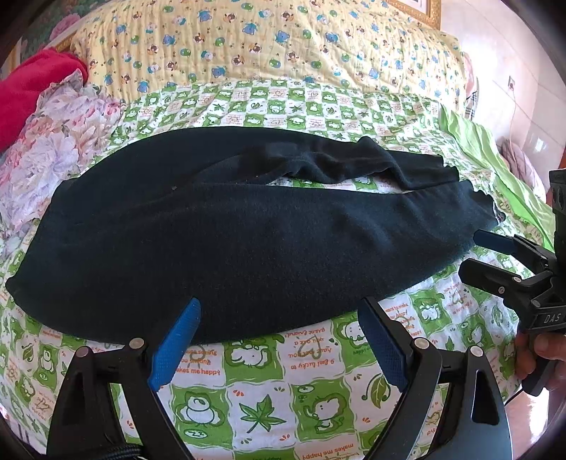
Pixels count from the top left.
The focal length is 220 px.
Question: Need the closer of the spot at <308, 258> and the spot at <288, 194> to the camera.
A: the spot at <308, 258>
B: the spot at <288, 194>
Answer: A

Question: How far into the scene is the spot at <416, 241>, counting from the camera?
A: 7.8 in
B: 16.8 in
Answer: A

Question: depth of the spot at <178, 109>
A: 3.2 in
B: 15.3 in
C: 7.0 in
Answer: B

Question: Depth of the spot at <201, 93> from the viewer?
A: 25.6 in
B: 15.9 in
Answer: B

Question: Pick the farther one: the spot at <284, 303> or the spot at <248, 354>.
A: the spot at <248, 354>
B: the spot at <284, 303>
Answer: B

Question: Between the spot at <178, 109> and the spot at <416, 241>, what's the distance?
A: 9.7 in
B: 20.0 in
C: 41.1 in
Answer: B

